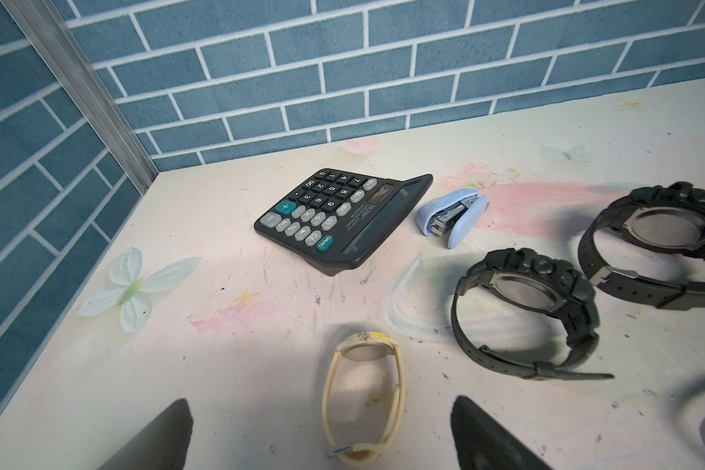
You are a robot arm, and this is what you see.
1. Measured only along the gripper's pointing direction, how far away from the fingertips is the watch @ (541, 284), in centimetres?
6.7 cm.
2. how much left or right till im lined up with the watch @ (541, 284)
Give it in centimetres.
Maybe 12.9 cm to the right.
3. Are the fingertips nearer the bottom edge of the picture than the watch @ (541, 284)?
Yes.
